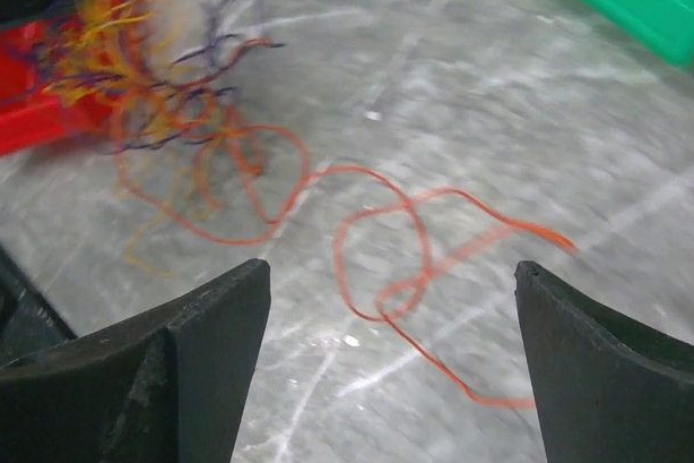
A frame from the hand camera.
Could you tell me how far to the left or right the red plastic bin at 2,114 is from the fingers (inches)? My estimate is 13.0in to the left.
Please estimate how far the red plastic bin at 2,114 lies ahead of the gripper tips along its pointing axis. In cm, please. 23.4cm from the fingertips.
